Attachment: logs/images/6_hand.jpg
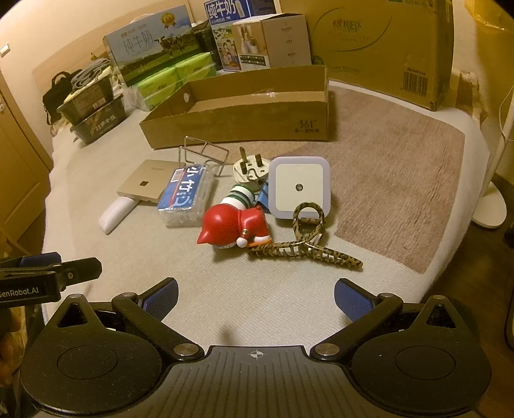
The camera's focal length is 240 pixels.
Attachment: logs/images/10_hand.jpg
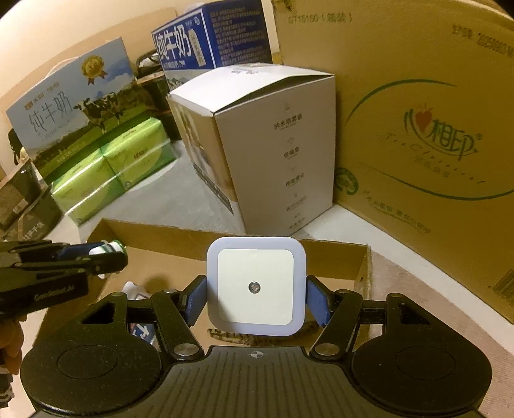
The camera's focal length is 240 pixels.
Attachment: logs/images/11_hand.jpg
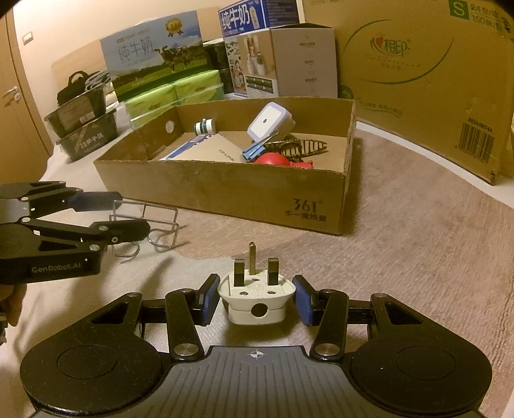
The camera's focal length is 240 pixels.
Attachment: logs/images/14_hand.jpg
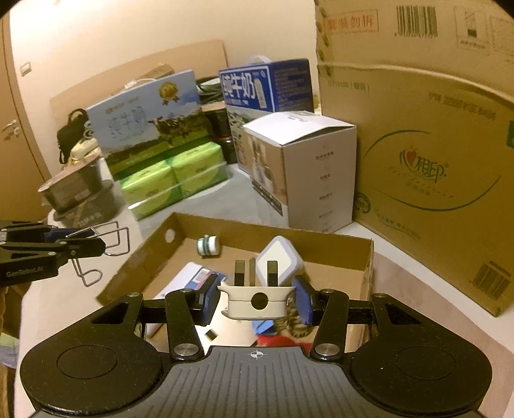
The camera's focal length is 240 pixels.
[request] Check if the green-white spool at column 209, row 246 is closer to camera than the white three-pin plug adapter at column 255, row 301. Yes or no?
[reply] no
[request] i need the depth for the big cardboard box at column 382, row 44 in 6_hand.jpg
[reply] about 33.8 cm
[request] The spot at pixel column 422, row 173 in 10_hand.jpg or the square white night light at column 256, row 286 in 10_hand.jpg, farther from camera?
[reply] the spot at pixel column 422, row 173 in 10_hand.jpg
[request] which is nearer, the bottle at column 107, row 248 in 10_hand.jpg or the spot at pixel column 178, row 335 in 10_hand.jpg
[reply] the spot at pixel column 178, row 335 in 10_hand.jpg
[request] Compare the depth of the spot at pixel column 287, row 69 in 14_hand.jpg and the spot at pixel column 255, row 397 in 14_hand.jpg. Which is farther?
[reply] the spot at pixel column 287, row 69 in 14_hand.jpg
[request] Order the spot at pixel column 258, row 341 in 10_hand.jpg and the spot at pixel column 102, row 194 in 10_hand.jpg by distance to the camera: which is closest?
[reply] the spot at pixel column 258, row 341 in 10_hand.jpg
